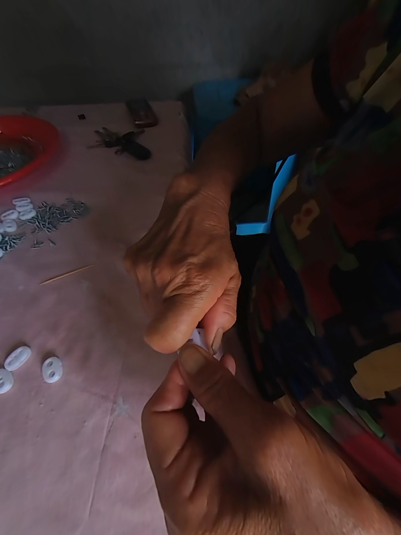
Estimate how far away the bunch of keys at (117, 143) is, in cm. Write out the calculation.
Edges: (90, 145), (149, 159)
Real span ≈ 11.9 cm
Apparent span = √((149 − 90)² + (159 − 145)²) = 61 px
Focal length ≈ 220 px
Depth = focal length × real span / apparent span = 220 × 11.9 / 61 = 42.9 cm
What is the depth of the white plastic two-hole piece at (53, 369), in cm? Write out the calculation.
Edges: (52, 356), (52, 383)
Real span ≈ 2.5 cm
Apparent span = 383 − 356 = 27 px
Depth = focal length × real span / apparent span = 220 × 2.5 / 27 = 20.4 cm
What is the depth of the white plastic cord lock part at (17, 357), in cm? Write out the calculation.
Edges: (6, 369), (28, 347)
Real span ≈ 3.0 cm
Apparent span = √((28 − 6)² + (369 − 347)²) = 31 px
Depth = focal length × real span / apparent span = 220 × 3.0 / 31 = 21.3 cm
